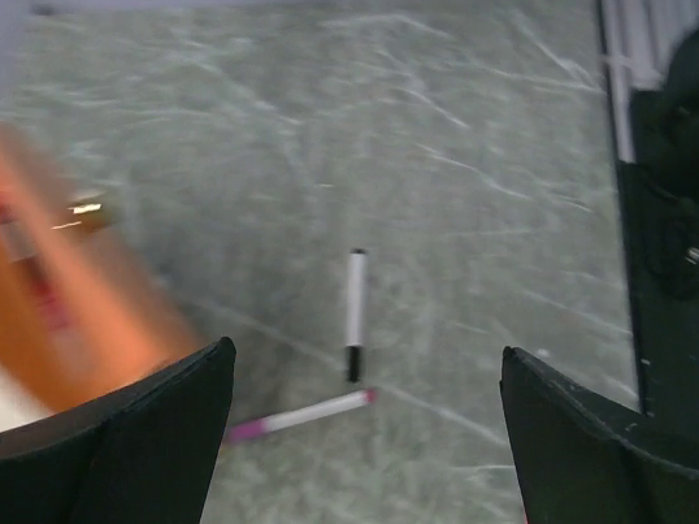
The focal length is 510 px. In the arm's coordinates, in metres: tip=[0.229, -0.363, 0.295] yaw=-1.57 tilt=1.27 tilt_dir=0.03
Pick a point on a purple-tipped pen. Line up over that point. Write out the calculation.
Purple-tipped pen: pixel (298, 414)
Where the gripper would land: (421, 450)
Offset right in the image ≈ -0.102 m
Offset up in the image ≈ 0.028 m
Image right, in the arm's axes = (cos(yaw), sin(yaw)) = (cos(-1.57), sin(-1.57)) = (0.001, -1.000)
Image up, in the arm's axes = (-sin(yaw), cos(yaw)) = (1.000, 0.001)
Move = offset right * image right + offset up * image up = -0.102 * (0.001, -1.000) + 0.028 * (1.000, 0.001) = (0.028, 0.102) m
New position = tip + move = (0.229, -0.363) + (0.028, 0.102) = (0.257, -0.261) m
Length of the move = sqrt(0.028^2 + 0.102^2) = 0.106 m
Lined up to begin with (within 0.02 m)? 0.106 >= 0.02, so no
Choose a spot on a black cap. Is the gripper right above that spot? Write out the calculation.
Black cap: pixel (354, 364)
Where the gripper would land: (421, 450)
Offset right in the image ≈ -0.056 m
Offset up in the image ≈ 0.070 m
Image right, in the arm's axes = (cos(yaw), sin(yaw)) = (cos(-1.57), sin(-1.57)) = (0.001, -1.000)
Image up, in the arm's axes = (-sin(yaw), cos(yaw)) = (1.000, 0.001)
Move = offset right * image right + offset up * image up = -0.056 * (0.001, -1.000) + 0.070 * (1.000, 0.001) = (0.070, 0.056) m
New position = tip + move = (0.229, -0.363) + (0.070, 0.056) = (0.299, -0.307) m
Length of the move = sqrt(0.070^2 + 0.056^2) = 0.090 m
Lined up (within 0.02 m)? 0.090 >= 0.02, so no
